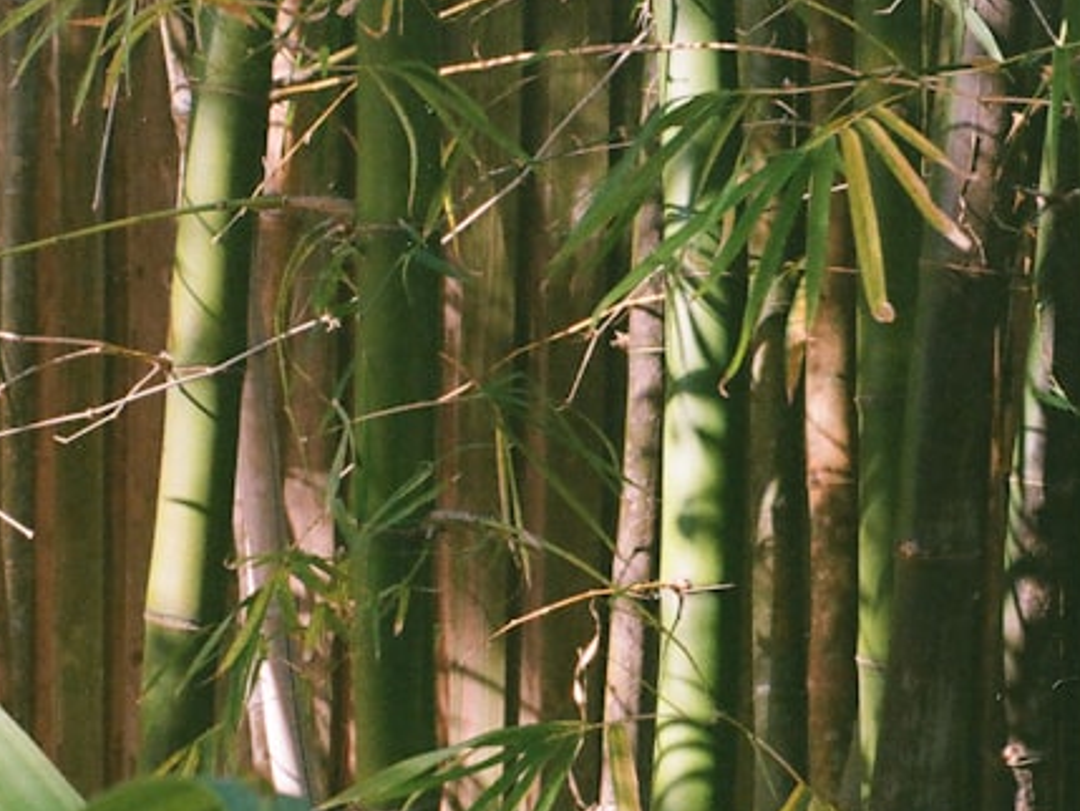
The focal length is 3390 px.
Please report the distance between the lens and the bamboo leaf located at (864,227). About 245.5 centimeters
